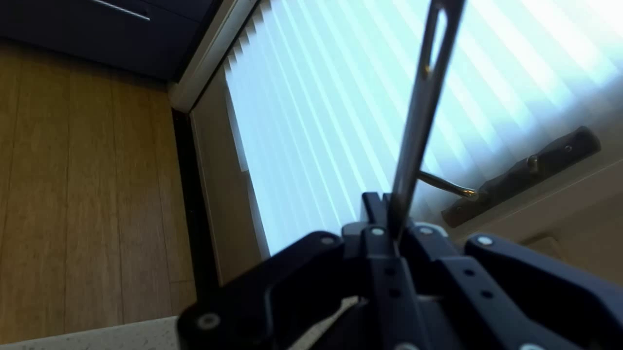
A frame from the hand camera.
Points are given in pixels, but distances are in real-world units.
Pixel (540, 79) lies at a distance from pixel (9, 254) of about 124.1 cm.
Pixel (391, 323) lies at a distance from pixel (158, 114) of about 155.6 cm.
Pixel (247, 148) lies at a distance from pixel (369, 235) of about 103.5 cm.
Measured from the camera, pixel (247, 148) is 112.6 cm away.
